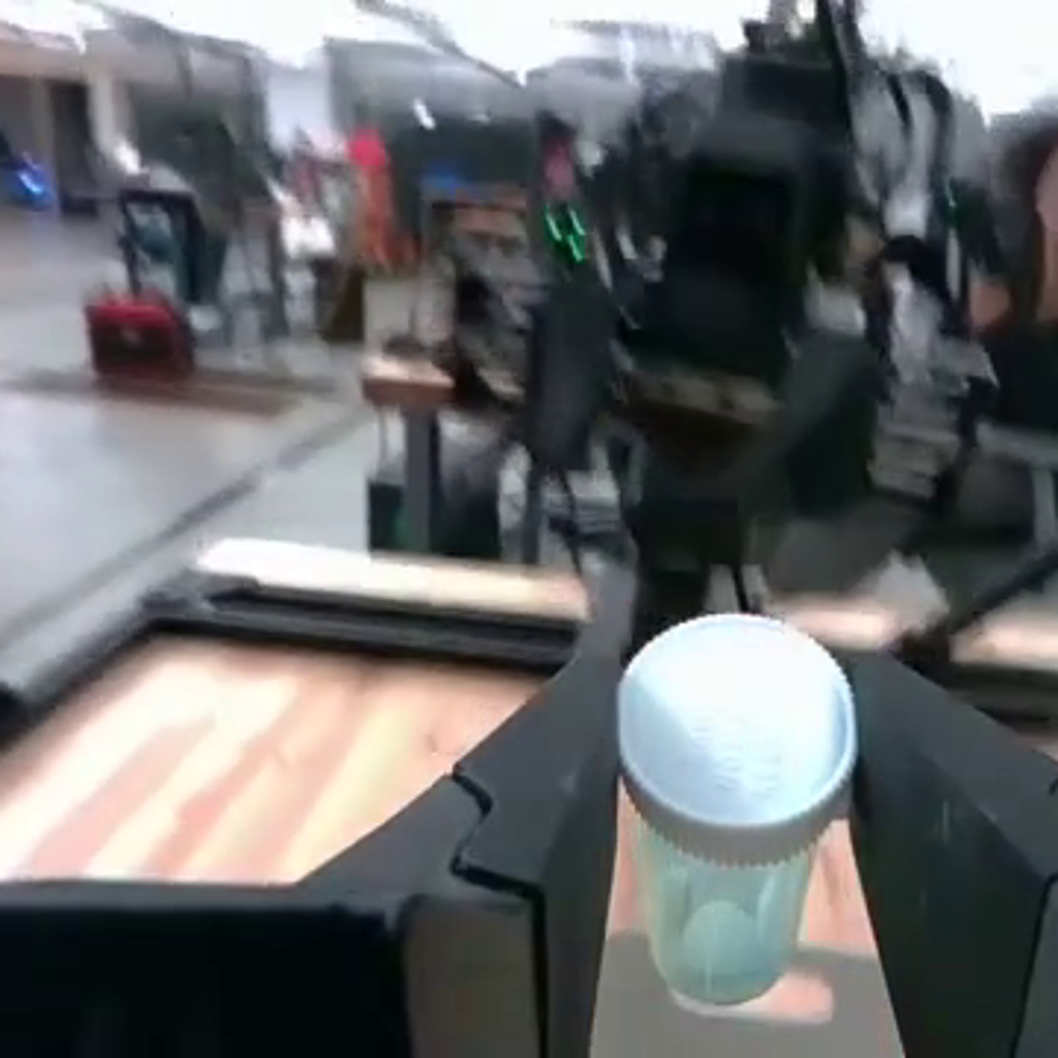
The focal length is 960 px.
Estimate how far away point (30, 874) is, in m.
0.452
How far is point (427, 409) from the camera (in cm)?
175.1
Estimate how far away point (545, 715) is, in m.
0.086
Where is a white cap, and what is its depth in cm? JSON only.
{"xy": [739, 739], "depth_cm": 9.5}
